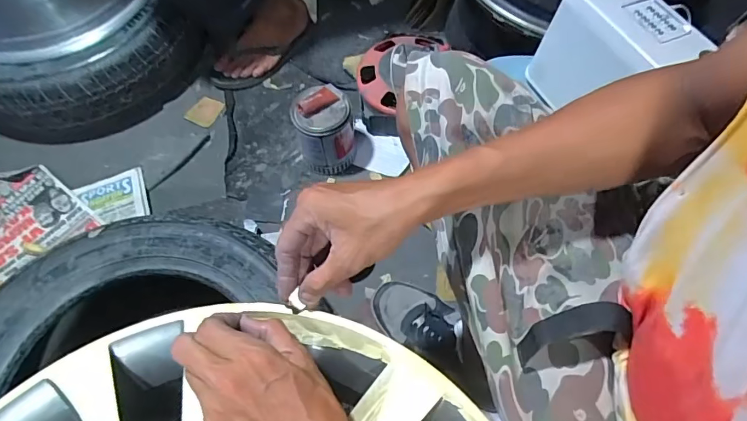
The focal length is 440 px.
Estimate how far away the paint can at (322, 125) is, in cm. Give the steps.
Endpoints: (323, 85), (323, 175)
Actual span ≈ 16.2 cm
Apparent span = 175 - 85 = 90 px
Depth = focal length * actual span / apparent span = 440 * 16.2 / 90 = 79.2 cm
